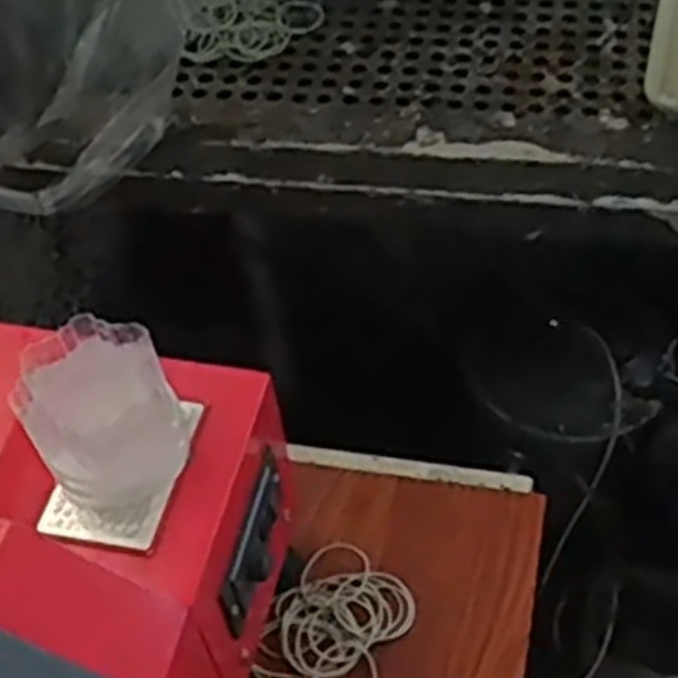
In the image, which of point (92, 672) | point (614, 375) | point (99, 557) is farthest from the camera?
point (614, 375)

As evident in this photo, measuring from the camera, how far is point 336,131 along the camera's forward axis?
88.1 centimetres

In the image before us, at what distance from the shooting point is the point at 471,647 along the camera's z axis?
667 mm

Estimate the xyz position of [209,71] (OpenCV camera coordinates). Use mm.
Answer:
(-118, -243, 955)

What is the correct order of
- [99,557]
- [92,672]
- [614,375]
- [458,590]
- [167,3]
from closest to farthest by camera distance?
[92,672] → [99,557] → [458,590] → [167,3] → [614,375]

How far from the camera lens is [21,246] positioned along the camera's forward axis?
1429 millimetres

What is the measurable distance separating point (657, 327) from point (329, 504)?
637 millimetres

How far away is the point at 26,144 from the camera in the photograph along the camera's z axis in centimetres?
88.0

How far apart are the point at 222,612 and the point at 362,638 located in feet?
0.500

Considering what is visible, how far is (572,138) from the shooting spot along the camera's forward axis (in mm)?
846

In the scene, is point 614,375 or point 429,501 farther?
point 614,375

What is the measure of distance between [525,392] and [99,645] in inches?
33.43

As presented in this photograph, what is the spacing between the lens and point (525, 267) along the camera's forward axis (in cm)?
119.3

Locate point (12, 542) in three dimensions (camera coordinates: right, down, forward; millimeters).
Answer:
(-148, 93, 461)

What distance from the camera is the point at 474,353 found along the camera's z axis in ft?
4.144

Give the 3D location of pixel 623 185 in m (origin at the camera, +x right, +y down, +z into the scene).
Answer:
(0.221, -0.118, 0.795)

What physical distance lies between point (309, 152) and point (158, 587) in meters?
0.466

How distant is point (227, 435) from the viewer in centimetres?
57.0

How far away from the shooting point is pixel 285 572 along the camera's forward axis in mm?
710

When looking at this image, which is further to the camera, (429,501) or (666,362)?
(666,362)

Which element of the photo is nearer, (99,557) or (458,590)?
(99,557)

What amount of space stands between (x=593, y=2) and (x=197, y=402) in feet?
2.021

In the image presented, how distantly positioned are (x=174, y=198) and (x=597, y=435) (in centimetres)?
62.1
